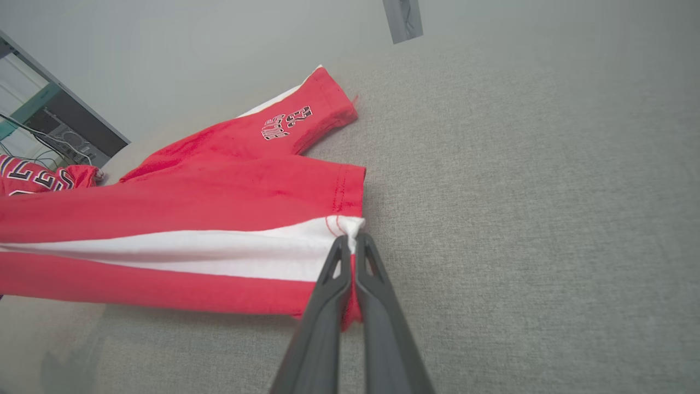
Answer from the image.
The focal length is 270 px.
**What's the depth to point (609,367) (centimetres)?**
11.0 centimetres

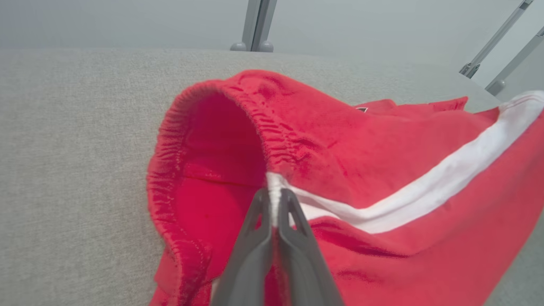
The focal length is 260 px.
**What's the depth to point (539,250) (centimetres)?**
23.2 centimetres

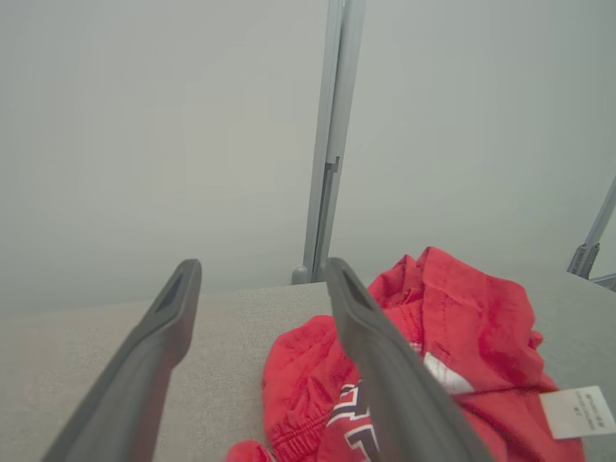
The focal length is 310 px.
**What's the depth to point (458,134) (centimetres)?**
80.7 centimetres

